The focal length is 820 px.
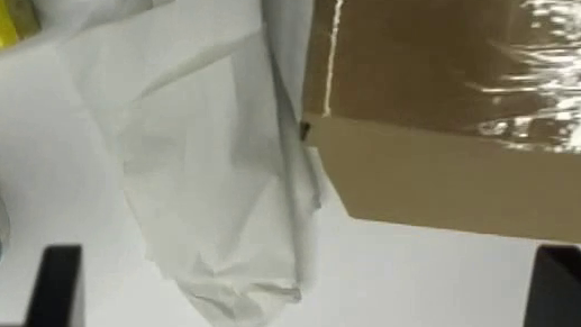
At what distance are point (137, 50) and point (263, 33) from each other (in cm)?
5.4

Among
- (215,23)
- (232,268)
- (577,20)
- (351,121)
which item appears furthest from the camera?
(232,268)

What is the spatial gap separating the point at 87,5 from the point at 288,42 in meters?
0.086

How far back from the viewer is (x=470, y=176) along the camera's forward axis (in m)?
0.313

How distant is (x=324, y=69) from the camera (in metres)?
0.309

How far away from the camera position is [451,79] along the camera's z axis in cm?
30.2

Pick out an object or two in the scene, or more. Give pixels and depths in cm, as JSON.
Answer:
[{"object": "cardboard box", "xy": [502, 45], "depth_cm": 29.6}]

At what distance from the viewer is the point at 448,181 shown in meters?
0.315

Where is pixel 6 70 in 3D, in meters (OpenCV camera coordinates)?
(-0.125, -0.042, 0.350)

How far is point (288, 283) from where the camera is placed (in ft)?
1.232

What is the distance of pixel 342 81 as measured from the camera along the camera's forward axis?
0.308 m

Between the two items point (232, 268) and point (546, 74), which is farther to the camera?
point (232, 268)

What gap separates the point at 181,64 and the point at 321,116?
0.073 metres

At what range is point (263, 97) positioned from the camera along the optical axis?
1.160 ft

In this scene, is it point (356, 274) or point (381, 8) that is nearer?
point (381, 8)

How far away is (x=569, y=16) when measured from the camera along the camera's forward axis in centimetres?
28.9

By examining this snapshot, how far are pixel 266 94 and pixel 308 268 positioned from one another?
8.2cm

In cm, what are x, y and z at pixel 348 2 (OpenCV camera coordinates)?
(1.9, -5.7, 30.1)
